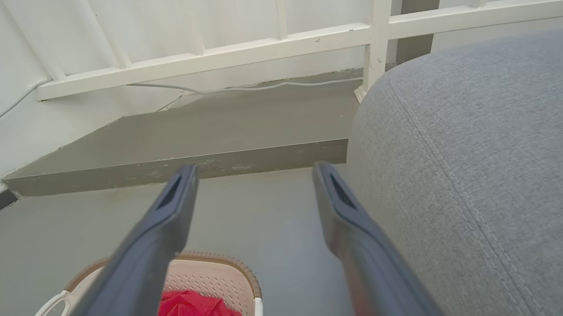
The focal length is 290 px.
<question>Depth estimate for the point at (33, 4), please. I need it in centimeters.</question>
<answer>~58.6 cm.</answer>
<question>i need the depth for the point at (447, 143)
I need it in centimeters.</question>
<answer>~23.7 cm.</answer>
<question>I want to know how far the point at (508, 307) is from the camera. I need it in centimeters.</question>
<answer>~15.9 cm.</answer>
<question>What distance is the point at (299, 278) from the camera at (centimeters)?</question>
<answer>~49.1 cm.</answer>
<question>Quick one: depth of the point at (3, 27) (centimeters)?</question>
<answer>~56.3 cm.</answer>
